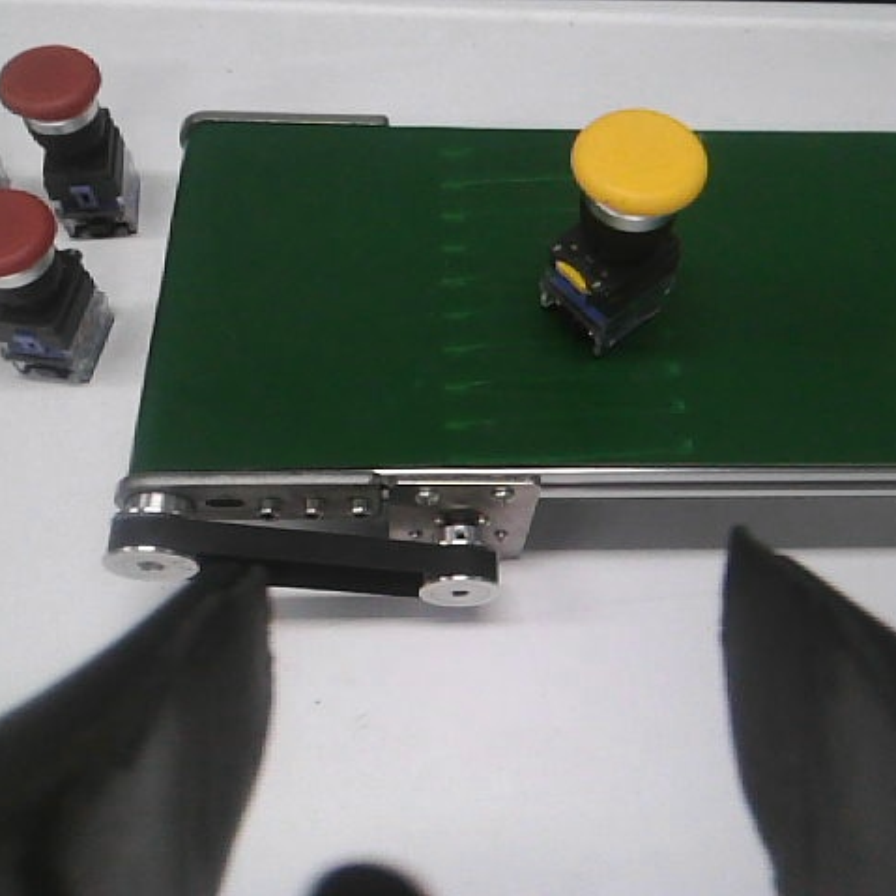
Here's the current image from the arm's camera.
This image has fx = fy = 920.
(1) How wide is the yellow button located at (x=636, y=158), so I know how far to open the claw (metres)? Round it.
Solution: 0.04 metres
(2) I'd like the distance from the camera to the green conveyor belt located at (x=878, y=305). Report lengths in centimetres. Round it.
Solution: 33 centimetres
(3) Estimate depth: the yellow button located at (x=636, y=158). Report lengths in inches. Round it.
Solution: 10 inches
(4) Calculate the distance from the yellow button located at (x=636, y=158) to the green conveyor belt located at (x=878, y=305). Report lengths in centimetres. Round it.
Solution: 12 centimetres
